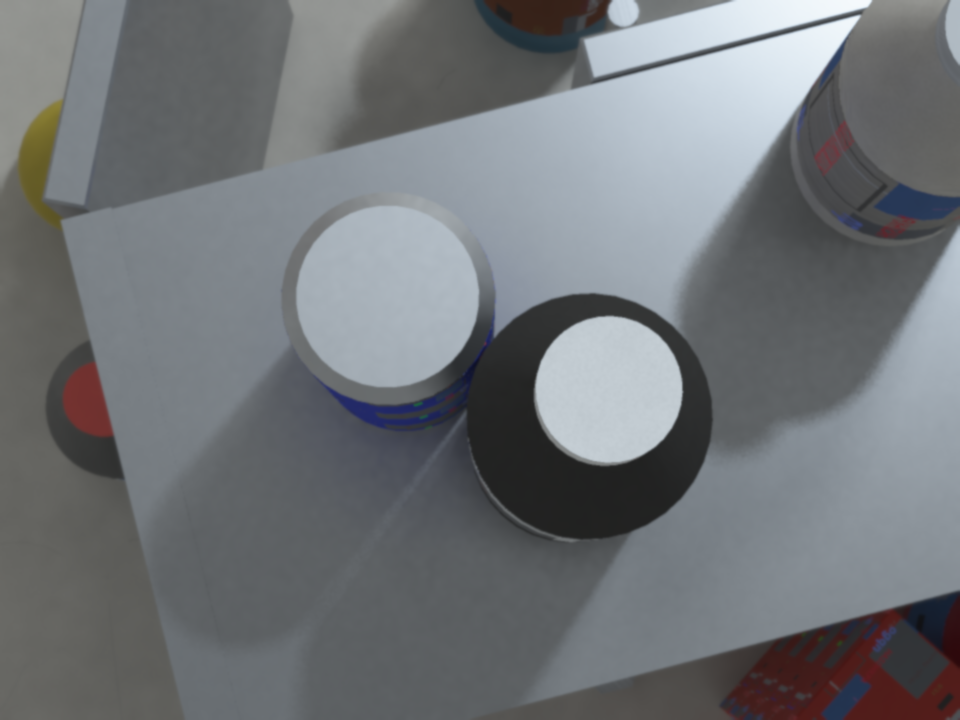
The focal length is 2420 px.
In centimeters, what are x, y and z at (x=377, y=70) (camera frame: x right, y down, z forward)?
(-4.9, -13.8, 115.4)

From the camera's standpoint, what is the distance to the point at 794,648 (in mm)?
1058

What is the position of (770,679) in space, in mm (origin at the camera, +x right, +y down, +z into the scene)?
(126, 139, 1048)

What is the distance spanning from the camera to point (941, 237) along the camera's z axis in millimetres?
730

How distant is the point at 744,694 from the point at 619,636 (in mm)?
376

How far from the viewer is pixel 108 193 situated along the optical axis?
76.2 cm

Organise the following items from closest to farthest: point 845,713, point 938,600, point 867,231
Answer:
point 867,231 < point 845,713 < point 938,600

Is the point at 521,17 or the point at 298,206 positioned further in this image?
the point at 521,17

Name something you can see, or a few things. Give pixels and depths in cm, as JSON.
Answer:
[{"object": "can", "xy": [391, 308], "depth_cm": 59.4}]

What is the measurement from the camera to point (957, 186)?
0.613 m

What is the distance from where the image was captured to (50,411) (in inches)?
40.38

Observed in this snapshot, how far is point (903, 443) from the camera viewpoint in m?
0.725

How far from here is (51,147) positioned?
1.087 meters

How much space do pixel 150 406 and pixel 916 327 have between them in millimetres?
232

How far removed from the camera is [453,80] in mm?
1154

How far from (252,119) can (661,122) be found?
0.378 metres

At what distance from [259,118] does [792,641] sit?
337 millimetres

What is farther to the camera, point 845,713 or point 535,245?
point 845,713
